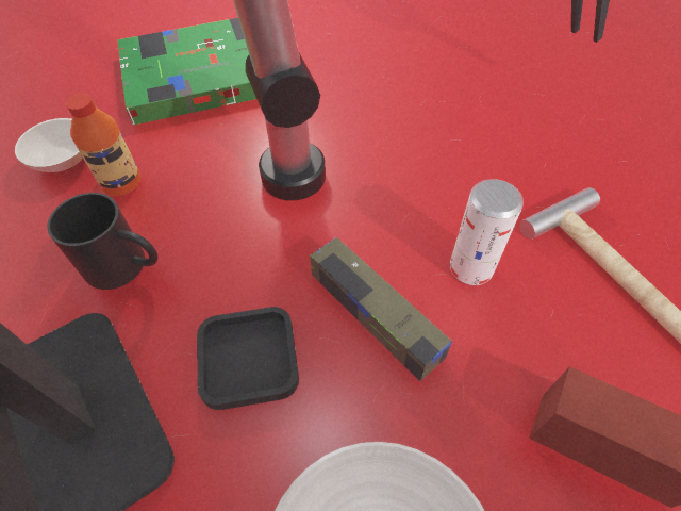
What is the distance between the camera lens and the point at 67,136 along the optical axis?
749 mm

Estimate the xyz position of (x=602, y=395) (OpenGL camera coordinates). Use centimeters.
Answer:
(23.3, -12.4, -44.6)

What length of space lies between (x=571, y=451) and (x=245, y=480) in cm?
31.3

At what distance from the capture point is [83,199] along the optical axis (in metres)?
0.579

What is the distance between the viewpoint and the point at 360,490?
46.0 centimetres

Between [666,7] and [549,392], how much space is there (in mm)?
859

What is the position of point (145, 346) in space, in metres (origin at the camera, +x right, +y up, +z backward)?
(-0.219, -0.102, -0.563)

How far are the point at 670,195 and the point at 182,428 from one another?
684 millimetres

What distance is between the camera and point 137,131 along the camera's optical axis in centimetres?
76.9

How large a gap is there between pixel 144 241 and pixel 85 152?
0.166m

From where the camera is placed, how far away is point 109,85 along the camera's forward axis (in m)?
0.835

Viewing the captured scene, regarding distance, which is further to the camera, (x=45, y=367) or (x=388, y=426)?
(x=388, y=426)

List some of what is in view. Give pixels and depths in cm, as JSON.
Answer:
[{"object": "can", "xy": [485, 230], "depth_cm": 51.6}, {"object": "box", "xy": [184, 70], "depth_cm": 80.1}, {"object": "tray", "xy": [246, 358], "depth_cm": 55.1}, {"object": "mug", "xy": [105, 251], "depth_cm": 55.7}]

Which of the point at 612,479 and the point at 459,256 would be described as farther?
the point at 459,256

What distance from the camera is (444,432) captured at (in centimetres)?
50.5

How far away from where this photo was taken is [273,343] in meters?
0.561

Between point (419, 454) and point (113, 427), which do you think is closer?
point (419, 454)

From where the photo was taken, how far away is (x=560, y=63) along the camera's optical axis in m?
0.856
